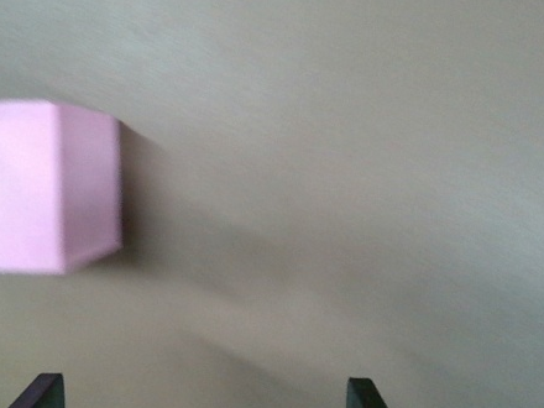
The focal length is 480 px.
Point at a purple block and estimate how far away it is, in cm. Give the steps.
Position in the image: (10, 184)
Edge pixels: (10, 100), (15, 272)
Span in pixels = √((15 - 10)² + (272 - 100)²) = 172 px
Actual span ≈ 6.2 cm
Depth = focal length × actual span / span in pixels = 480 × 6.2 / 172 = 17.3 cm
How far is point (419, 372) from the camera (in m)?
0.228
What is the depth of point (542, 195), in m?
0.210
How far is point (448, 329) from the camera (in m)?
0.223
